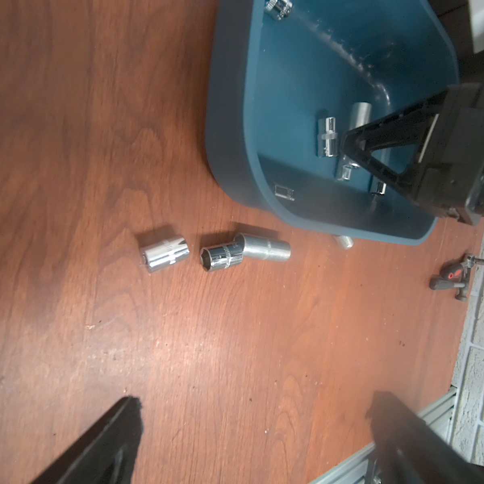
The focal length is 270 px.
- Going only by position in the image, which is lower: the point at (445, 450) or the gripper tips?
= the point at (445, 450)
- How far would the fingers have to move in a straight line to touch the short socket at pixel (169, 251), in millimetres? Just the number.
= 98
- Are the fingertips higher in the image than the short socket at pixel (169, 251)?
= no
